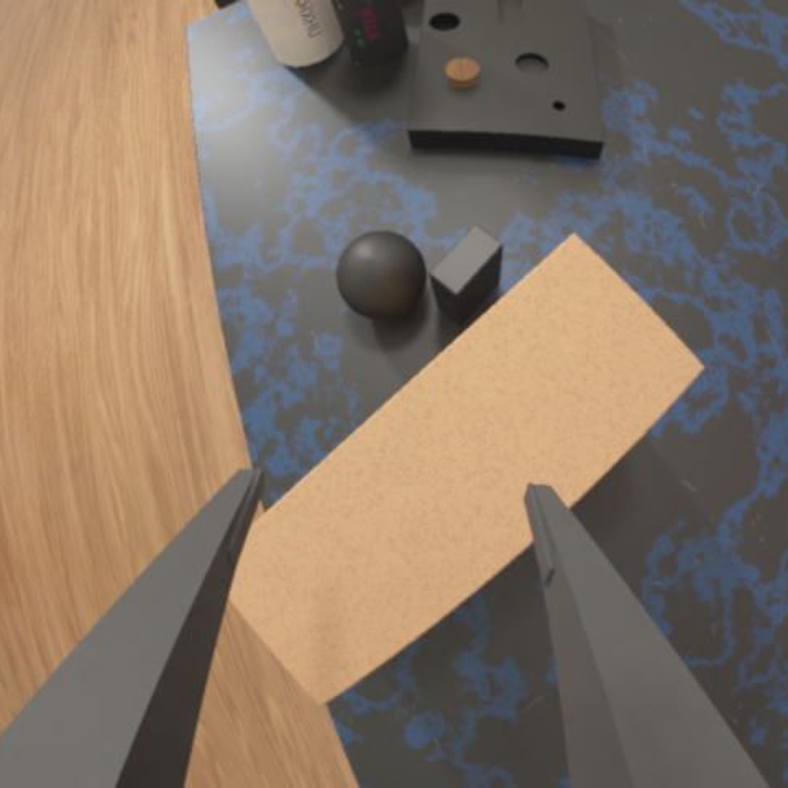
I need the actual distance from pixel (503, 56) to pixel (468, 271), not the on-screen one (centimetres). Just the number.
21.3
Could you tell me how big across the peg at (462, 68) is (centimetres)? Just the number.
2.5
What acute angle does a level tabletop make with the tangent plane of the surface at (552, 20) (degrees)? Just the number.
0
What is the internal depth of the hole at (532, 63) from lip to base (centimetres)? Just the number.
0.7
